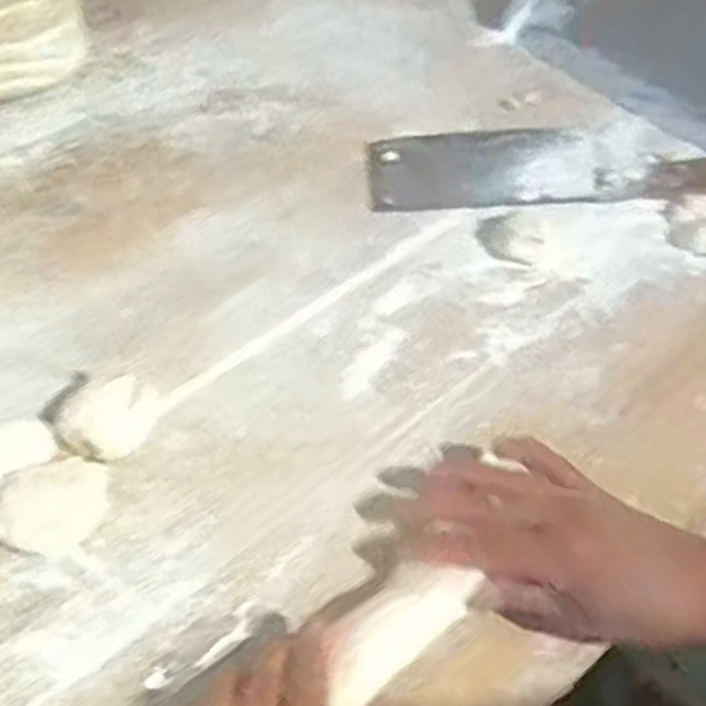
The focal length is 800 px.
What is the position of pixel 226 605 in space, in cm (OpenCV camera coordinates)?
(-7.0, 14.1, 44.4)

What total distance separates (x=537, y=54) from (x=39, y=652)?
66.1cm

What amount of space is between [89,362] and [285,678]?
0.859 ft

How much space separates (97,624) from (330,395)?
19.6cm

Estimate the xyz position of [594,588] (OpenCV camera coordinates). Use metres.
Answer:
(0.123, 0.120, 0.392)

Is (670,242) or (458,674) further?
(670,242)

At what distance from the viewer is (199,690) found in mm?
406

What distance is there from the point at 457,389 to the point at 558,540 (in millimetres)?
156

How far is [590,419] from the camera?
20.00 inches

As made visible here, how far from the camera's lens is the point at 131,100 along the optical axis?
73.6 cm

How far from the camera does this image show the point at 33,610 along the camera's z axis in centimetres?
44.7

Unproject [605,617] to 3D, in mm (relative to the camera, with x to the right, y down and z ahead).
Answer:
(129, 135, 391)

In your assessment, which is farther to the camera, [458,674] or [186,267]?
[186,267]

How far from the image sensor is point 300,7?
0.83m

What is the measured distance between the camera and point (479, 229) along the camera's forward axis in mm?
619

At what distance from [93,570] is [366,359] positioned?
0.22 metres

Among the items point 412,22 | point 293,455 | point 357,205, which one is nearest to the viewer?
point 293,455

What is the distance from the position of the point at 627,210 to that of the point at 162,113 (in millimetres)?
407

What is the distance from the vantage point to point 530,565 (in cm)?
40.3

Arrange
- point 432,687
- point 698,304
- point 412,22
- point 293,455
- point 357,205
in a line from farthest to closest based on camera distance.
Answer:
1. point 412,22
2. point 357,205
3. point 698,304
4. point 293,455
5. point 432,687

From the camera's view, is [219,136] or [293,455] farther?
[219,136]

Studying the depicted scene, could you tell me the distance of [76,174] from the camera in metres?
0.67

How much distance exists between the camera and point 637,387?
52.0 centimetres
